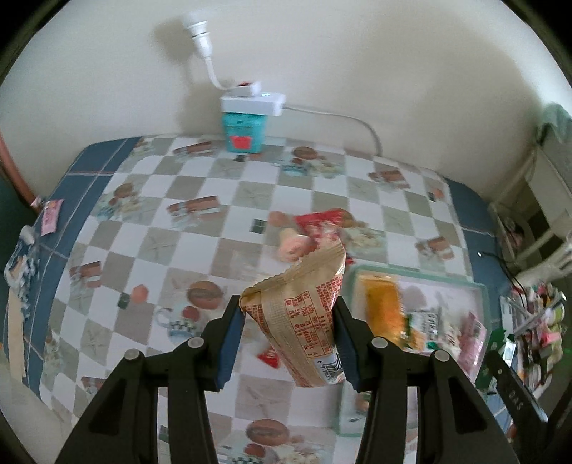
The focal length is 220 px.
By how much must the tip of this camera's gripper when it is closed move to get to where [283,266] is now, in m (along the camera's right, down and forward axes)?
(-0.002, -0.004, 0.178)

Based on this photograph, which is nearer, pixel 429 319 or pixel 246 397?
pixel 246 397

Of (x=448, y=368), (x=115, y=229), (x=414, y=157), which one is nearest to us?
(x=448, y=368)

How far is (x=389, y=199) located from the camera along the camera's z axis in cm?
39.4

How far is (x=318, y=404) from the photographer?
0.717 ft

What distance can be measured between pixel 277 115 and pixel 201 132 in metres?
0.216

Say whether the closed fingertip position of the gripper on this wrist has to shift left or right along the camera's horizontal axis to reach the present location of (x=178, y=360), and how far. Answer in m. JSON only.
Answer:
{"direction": "left", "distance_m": 0.037}

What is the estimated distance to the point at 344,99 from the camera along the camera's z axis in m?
0.359

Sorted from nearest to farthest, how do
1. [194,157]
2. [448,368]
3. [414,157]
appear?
1. [448,368]
2. [194,157]
3. [414,157]

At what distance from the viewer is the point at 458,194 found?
17.28 inches

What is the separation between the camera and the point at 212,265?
0.986 feet

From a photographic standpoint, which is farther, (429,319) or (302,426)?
(429,319)

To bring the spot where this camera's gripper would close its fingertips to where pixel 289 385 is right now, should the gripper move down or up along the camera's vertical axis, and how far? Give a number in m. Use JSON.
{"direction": "down", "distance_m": 0.137}

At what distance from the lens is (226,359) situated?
7.6cm

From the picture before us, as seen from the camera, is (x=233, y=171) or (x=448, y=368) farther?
(x=233, y=171)

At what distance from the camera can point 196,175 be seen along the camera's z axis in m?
0.384

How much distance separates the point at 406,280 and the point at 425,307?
5.8 cm

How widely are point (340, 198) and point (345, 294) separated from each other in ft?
0.581

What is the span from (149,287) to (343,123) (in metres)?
0.477

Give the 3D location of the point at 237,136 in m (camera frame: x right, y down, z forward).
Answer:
(-0.091, -0.210, 0.382)

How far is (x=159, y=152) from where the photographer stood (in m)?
0.417

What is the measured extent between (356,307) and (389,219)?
18.5 centimetres

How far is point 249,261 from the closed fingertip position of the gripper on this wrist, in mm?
185

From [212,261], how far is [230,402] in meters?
0.197

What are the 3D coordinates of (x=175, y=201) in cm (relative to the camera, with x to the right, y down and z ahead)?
(-19.4, -7.8, 35.0)

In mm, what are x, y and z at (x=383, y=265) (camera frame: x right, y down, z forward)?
(155, 31, 321)

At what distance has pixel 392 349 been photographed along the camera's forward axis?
6.8cm
